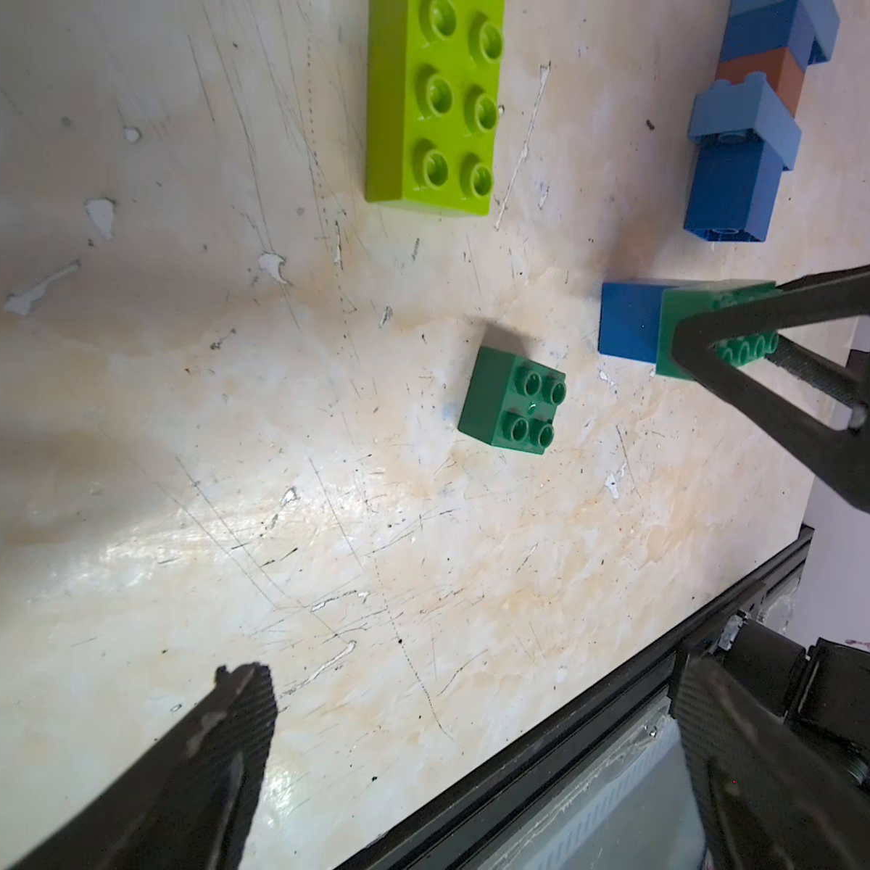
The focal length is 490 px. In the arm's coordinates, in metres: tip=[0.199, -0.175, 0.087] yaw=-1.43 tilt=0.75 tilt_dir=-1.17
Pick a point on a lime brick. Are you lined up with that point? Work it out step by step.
Lime brick: pixel (433, 40)
Going straight down, the gripper lands at: (303, 536)
Error right in the image ≈ 0.036 m
Error up in the image ≈ 0.125 m
Image right, in the arm's axes = (cos(yaw), sin(yaw)) = (cos(-1.43), sin(-1.43)) = (0.140, -0.990)
Image up, in the arm's axes = (-sin(yaw), cos(yaw)) = (0.990, 0.140)
Move = error right · image right + error up · image up = 0.036 · (0.140, -0.990) + 0.125 · (0.990, 0.140) = (0.129, -0.018) m
Target = tip + move = (0.199, -0.175) + (0.129, -0.018) = (0.328, -0.193) m
Distance to move = √(0.129² + (-0.018)²) = 0.130 m
Lined up (within 0.02 m)? 0.130 ≥ 0.02, so no
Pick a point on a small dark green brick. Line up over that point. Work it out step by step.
Small dark green brick: pixel (515, 394)
Going straight down, the gripper lands at: (303, 536)
Error right in the image ≈ 0.074 m
Error up in the image ≈ 0.034 m
Image right, in the arm's axes = (cos(yaw), sin(yaw)) = (cos(-1.43), sin(-1.43)) = (0.140, -0.990)
Image up, in the arm's axes = (-sin(yaw), cos(yaw)) = (0.990, 0.140)
Move = error right · image right + error up · image up = 0.074 · (0.140, -0.990) + 0.034 · (0.990, 0.140) = (0.044, -0.068) m
Target = tip + move = (0.199, -0.175) + (0.044, -0.068) = (0.243, -0.243) m
Distance to move = √(0.044² + (-0.068)²) = 0.081 m
Lined up already (within 0.02 m)? 0.081 ≥ 0.02, so no
